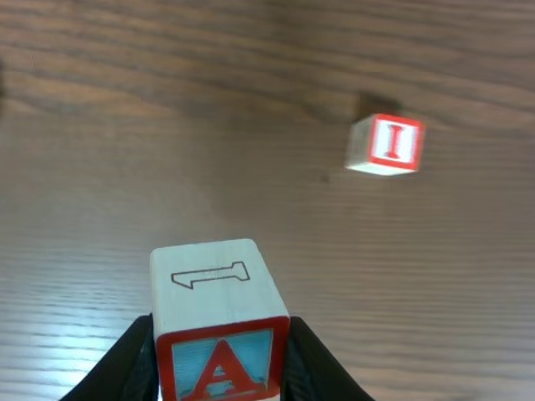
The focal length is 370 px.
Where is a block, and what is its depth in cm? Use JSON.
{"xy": [220, 312], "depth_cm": 8.1}
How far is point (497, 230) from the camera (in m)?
0.251
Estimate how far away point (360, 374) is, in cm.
24.4
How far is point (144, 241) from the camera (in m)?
0.232
